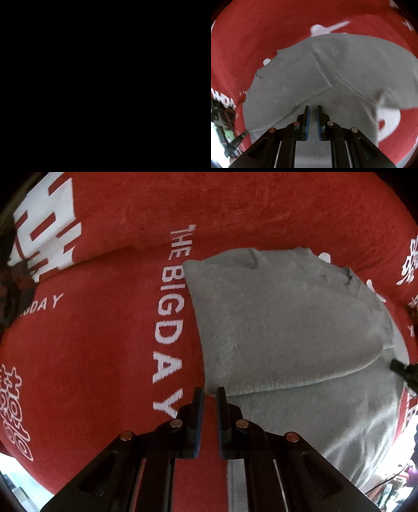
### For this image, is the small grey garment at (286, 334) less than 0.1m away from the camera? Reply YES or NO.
NO

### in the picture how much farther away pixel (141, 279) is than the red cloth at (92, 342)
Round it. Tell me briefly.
Around 0.04m, I think.

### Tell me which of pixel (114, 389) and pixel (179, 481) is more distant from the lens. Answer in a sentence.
Pixel (114, 389) is more distant.

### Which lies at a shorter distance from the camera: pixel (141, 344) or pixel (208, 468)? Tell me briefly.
Should be pixel (208, 468).

